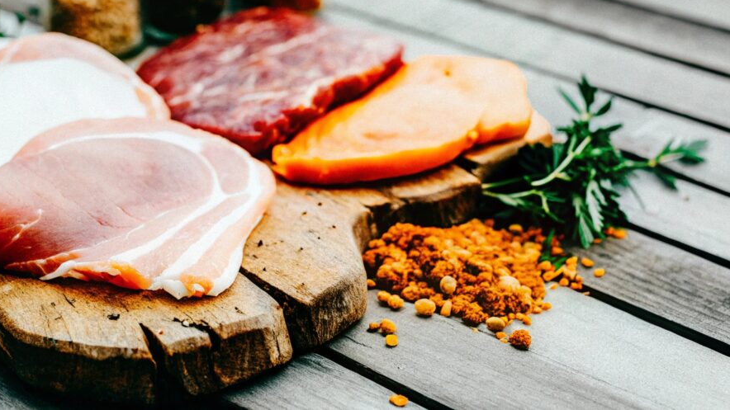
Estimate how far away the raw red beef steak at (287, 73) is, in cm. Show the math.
Opposite edges: (137, 73), (403, 50)
Physical span ≈ 13.7 cm
Span in pixels = √((403 − 137)² + (73 − 50)²) = 267 px
Focal length ≈ 1930 px
Distance from the camera = focal length × physical span ÷ span in pixels = 1930 × 13.7 ÷ 267 = 99.0 cm
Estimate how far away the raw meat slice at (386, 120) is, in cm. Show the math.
Opposite edges: (271, 167), (525, 79)
Physical span ≈ 13.3 cm
Span in pixels = √((525 − 271)² + (167 − 79)²) = 269 px
Distance from the camera = focal length × physical span ÷ span in pixels = 1930 × 13.3 ÷ 269 = 95.4 cm
